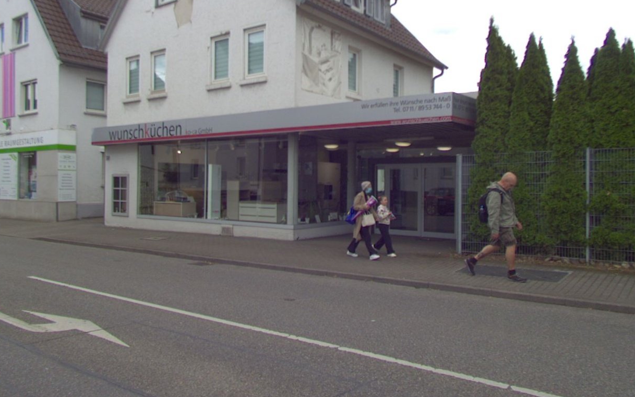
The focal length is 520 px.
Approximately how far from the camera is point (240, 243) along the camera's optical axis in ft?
43.1

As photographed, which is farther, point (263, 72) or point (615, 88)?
point (263, 72)

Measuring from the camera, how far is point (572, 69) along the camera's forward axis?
10094mm

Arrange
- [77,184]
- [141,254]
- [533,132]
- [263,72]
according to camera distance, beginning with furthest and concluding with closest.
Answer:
[77,184] → [263,72] → [141,254] → [533,132]

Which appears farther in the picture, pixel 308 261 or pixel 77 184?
pixel 77 184

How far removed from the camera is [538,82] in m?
10.6

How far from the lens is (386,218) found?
11.4m

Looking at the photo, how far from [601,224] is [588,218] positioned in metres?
0.24

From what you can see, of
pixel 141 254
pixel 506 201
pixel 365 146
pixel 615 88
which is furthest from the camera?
pixel 365 146

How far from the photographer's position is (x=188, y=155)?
19843 mm

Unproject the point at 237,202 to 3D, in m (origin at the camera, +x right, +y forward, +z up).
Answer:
(-2.92, 18.76, -0.15)

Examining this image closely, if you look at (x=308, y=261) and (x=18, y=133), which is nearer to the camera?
(x=308, y=261)

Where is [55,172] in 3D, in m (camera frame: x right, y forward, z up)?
(-11.01, 21.34, 1.07)

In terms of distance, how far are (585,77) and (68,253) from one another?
38.1ft

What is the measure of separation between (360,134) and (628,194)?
722 centimetres

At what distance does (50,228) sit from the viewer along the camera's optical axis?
17926mm

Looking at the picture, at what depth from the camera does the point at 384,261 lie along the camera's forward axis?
34.1 feet

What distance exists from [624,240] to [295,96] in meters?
8.20

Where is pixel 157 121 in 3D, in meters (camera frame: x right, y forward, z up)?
(-5.14, 16.44, 2.39)

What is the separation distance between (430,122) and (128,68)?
1172 cm

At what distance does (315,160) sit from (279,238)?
635 cm

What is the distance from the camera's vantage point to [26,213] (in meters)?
22.8

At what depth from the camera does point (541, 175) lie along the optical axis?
10519 millimetres
